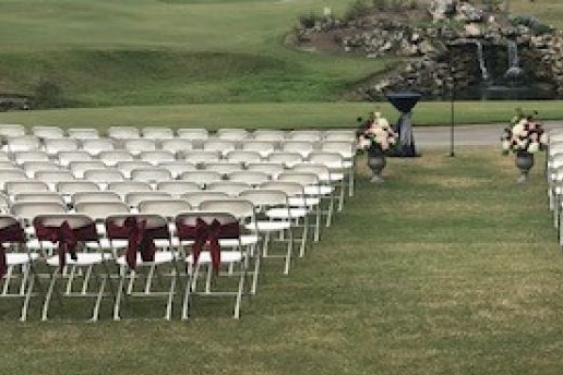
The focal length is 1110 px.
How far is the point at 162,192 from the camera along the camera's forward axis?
1185 cm

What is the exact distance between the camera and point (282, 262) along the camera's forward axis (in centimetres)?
1272

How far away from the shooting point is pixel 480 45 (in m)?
51.2

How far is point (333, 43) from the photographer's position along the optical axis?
52679mm

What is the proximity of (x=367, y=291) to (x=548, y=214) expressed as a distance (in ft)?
18.9

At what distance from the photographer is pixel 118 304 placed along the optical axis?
999 cm

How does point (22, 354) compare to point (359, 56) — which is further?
point (359, 56)

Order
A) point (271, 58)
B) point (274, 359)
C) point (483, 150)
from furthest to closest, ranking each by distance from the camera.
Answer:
point (271, 58)
point (483, 150)
point (274, 359)

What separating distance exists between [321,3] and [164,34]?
1190 cm

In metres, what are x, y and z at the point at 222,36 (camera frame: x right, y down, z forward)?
(-2.94, -7.62, 56.90)

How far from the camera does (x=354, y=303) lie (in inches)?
400

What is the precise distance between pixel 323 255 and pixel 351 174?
5.63 meters

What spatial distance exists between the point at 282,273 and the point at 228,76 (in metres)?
34.7

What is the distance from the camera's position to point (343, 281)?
11.3 metres

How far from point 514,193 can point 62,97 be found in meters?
26.1

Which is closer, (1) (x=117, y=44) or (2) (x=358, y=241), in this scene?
(2) (x=358, y=241)

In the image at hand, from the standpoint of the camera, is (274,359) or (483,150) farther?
(483,150)

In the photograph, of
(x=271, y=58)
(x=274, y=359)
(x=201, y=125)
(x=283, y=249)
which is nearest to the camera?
(x=274, y=359)

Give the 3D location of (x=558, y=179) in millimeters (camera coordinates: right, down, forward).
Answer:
(3674, -116, 14431)

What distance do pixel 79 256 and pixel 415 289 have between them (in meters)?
3.29

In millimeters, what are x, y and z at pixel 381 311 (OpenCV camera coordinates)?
(888, 1105, 9807)

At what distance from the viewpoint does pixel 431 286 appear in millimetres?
10818

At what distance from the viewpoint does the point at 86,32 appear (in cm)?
5622
